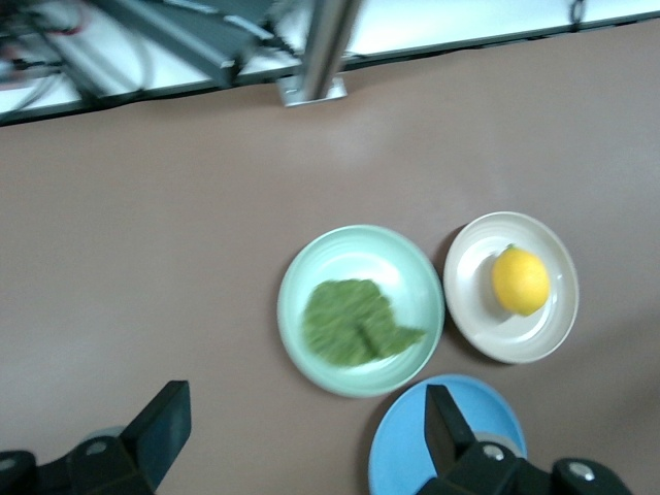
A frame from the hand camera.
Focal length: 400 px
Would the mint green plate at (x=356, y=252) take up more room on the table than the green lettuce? yes
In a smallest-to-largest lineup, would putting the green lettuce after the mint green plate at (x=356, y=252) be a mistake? yes
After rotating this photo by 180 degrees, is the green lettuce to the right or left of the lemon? right
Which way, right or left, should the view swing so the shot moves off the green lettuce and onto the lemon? right
